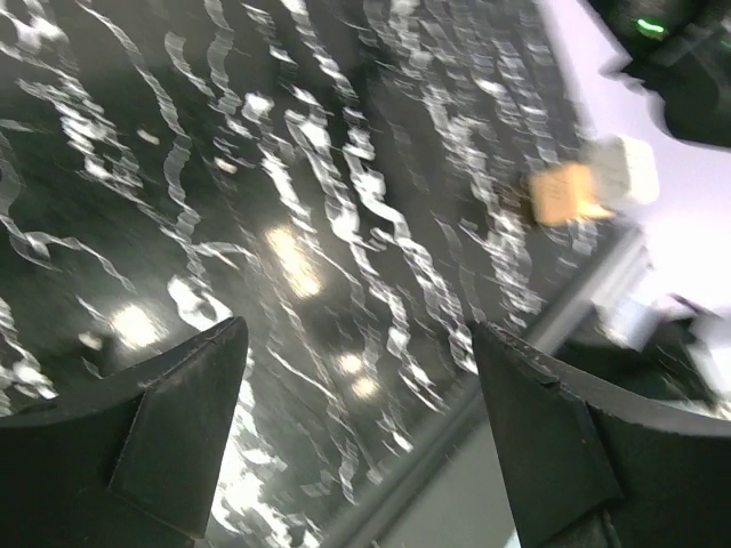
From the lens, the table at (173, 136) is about 11.1 inches away.
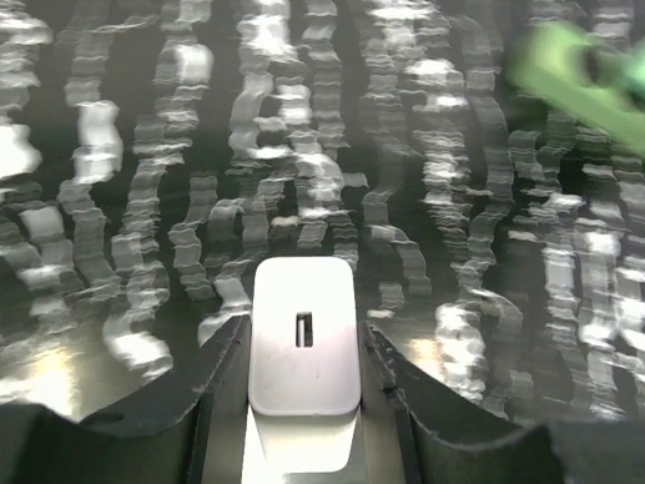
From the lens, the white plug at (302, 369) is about 5.0 inches away.
